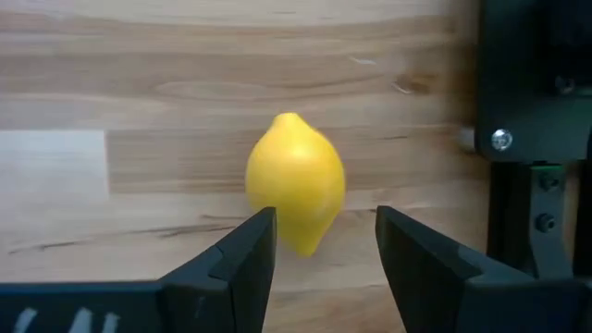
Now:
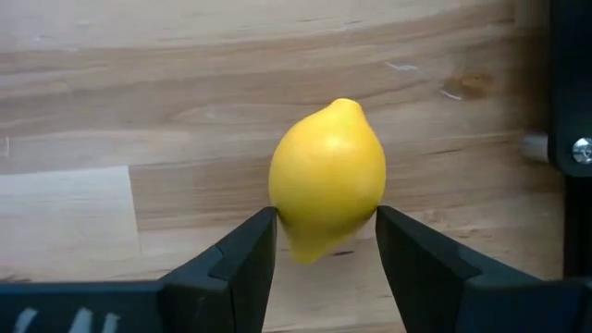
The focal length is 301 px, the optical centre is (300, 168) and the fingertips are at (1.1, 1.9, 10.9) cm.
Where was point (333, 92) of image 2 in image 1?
[302, 78]
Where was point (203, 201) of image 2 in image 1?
[179, 168]
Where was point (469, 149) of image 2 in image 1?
[415, 137]
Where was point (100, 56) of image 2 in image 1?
[87, 25]
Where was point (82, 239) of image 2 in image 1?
[53, 198]
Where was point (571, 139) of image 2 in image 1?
[491, 130]
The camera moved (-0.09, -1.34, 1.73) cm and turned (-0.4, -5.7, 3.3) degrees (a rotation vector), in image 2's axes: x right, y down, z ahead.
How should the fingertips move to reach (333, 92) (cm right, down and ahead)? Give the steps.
Match in image 1: (302, 78)
Lens distortion: small
With the camera's turn undone = (302, 78) rotated by (0.4, 5.7, -3.3) degrees = (327, 74)
Disparity in y = 74 - 92 = -18 px
Pixels from centre = 74 - 168 = -94 px
Depth = (focal length × move down - pixels from centre × move ahead) / disparity = (301 × (-1.34) - (-94) × 1.73) / (-18) = (-403.34 - (-162.62)) / (-18) = -240.72 / (-18) = 13.4 cm
Right of the camera = (x - centre x) × depth / focal length = (333 - 300) × 13.4 / 301 = 1.5 cm
Down from the camera = (y - centre y) × depth / focal length = (92 - 168) × 13.4 / 301 = -3.4 cm
Offset = (right, down, depth) - fingertips = (1.5, -3.4, 13.4) - (1.1, 1.9, 10.9) = (0.4, -5.3, 2.5) cm
Would closing now pinch that exact spot? no
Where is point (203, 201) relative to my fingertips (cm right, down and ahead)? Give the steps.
Match in image 1: (179, 168)
Lens distortion: small
With the camera's turn undone = (179, 168) rotated by (0.4, 5.7, -3.3) degrees = (213, 172)
Disparity in y = 172 - 201 = -29 px
Pixels from centre = 172 - 168 = 4 px
Depth = (focal length × move down - pixels from centre × move ahead) / disparity = (301 × (-1.34) - 4 × 1.73) / (-29) = (-403.34 - 6.92) / (-29) = -410.26 / (-29) = 14.1 cm
Right of the camera = (x - centre x) × depth / focal length = (203 - 300) × 14.1 / 301 = -4.5 cm
Down from the camera = (y - centre y) × depth / focal length = (201 - 168) × 14.1 / 301 = 1.5 cm
Offset = (right, down, depth) - fingertips = (-4.5, 1.5, 14.1) - (1.1, 1.9, 10.9) = (-5.6, -0.4, 3.2) cm
Would closing now pinch that exact spot? no
